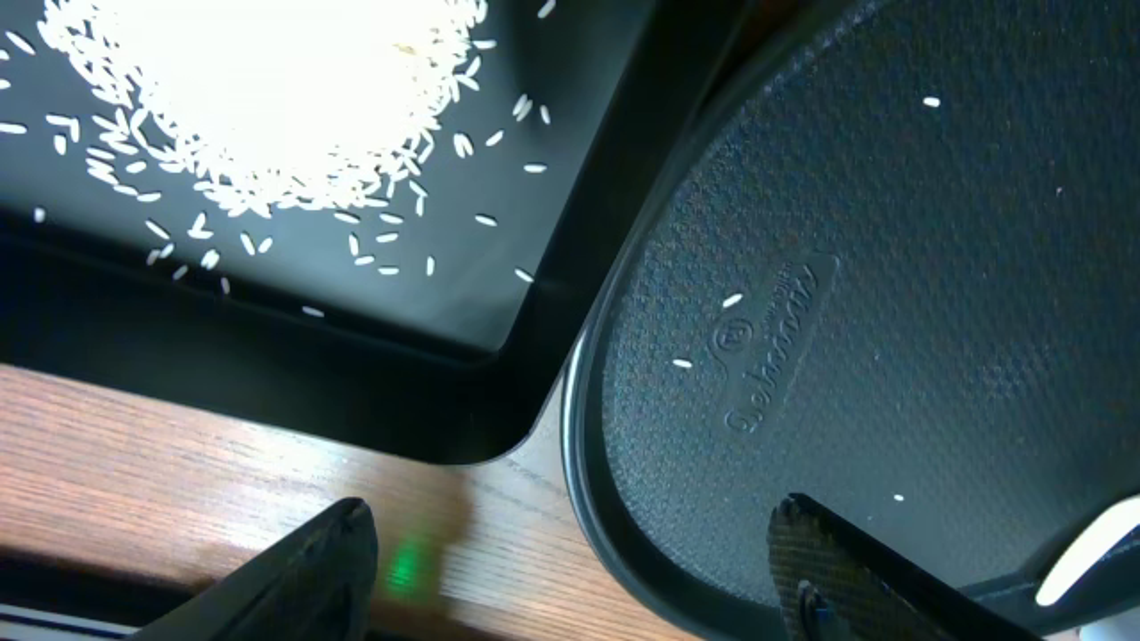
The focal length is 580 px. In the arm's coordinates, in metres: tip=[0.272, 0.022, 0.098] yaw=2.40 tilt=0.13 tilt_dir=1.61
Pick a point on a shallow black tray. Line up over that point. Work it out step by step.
Shallow black tray: at (414, 376)
Spot straight below the gripper: (542, 254)
Error right in the picture ≈ -0.046 m
Error up in the picture ≈ -0.043 m
Picture right, in the arm's axes = (cos(yaw), sin(yaw)) = (cos(2.40), sin(2.40)) = (-0.737, 0.675)
Picture up, in the arm's axes = (-sin(yaw), cos(yaw)) = (-0.675, -0.737)
Move = error right * picture right + error up * picture up = -0.046 * (-0.737, 0.675) + (-0.043) * (-0.675, -0.737) = (0.063, 0.001) m
Target = tip + move = (0.272, 0.022) + (0.063, 0.001) = (0.335, 0.023) m
Length of the move = sqrt(0.063^2 + 0.001^2) = 0.063 m
Lined up already (within 0.02 m)? 0.063 >= 0.02, so no
